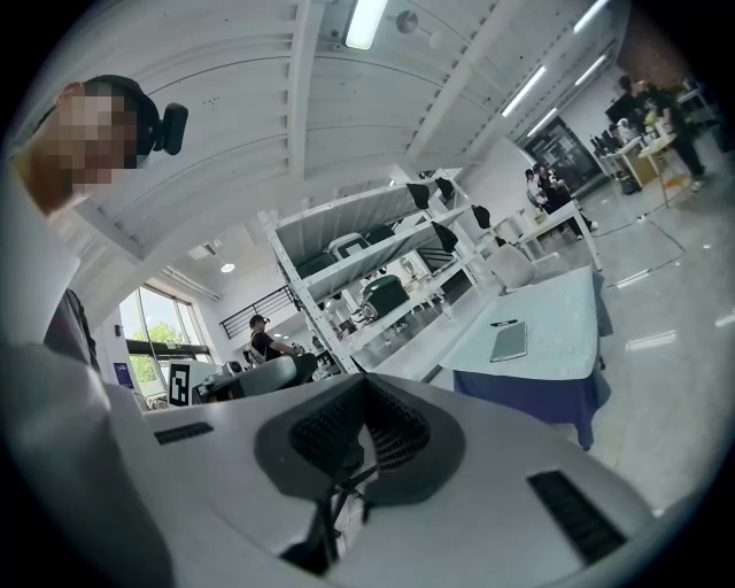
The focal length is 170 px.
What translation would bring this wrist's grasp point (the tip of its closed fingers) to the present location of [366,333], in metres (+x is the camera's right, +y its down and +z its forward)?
(0.004, 0.188, 0.815)

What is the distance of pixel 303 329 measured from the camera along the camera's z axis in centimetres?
604.3

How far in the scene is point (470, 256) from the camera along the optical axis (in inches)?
53.05

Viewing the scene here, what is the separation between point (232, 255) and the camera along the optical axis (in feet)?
15.692

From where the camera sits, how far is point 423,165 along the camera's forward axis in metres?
2.770

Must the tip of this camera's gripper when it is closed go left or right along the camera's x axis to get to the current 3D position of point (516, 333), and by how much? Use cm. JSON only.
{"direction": "right", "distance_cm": 66.5}

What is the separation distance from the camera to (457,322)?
1229 mm

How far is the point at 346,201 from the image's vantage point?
116.2 cm

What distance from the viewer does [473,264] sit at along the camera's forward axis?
2.081m

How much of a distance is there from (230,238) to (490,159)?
7.705m

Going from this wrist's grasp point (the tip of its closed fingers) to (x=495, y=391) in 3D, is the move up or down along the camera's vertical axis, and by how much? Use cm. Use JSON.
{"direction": "down", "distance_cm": 38.5}

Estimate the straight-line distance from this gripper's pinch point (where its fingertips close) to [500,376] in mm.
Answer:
713

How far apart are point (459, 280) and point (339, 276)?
422.8cm

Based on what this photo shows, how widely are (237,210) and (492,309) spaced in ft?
8.311

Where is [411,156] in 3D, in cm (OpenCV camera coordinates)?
(73.7, -221.4, 243.6)

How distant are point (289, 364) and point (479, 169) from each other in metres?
6.215

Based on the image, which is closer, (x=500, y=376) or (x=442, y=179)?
(x=500, y=376)

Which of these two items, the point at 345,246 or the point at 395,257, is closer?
the point at 345,246

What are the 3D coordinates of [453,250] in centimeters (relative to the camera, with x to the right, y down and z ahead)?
(67.8, -30.5, 127.7)

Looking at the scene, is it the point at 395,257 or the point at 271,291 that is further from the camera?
the point at 271,291

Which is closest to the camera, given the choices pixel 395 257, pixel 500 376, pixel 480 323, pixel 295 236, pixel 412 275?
pixel 500 376

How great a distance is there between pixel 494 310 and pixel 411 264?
12.105ft

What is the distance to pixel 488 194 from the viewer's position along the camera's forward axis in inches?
162.47

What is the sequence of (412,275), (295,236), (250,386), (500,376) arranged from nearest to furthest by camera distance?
(250,386) < (500,376) < (295,236) < (412,275)

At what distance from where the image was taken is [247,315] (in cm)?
580.6

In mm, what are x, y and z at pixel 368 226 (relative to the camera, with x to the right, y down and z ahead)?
(6, -686, 1837)

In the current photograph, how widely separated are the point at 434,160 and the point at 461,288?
9.661 ft
